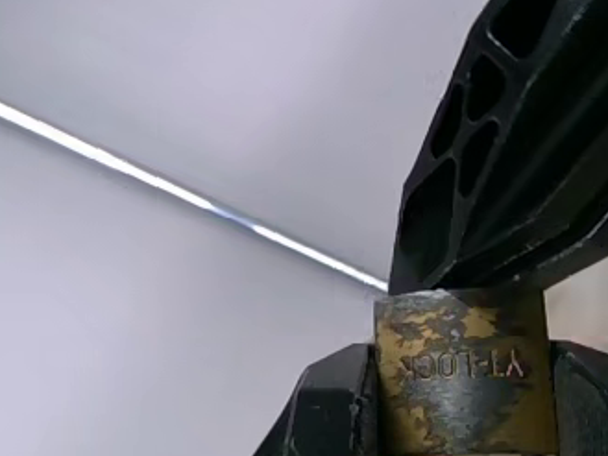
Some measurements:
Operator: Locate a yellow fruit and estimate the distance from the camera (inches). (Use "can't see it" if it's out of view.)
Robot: can't see it
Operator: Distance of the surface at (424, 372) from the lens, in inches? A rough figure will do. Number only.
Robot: 4
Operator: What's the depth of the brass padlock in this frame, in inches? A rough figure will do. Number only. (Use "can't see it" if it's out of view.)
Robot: 4
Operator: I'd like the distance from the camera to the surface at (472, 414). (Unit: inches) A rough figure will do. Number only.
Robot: 4
